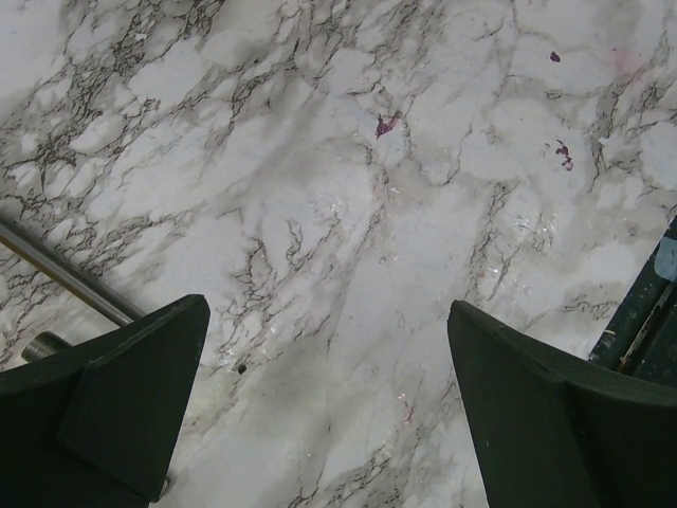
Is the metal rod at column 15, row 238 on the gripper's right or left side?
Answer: left
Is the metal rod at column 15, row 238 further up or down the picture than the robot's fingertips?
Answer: up
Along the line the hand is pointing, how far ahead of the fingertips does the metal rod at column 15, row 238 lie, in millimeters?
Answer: 92 mm
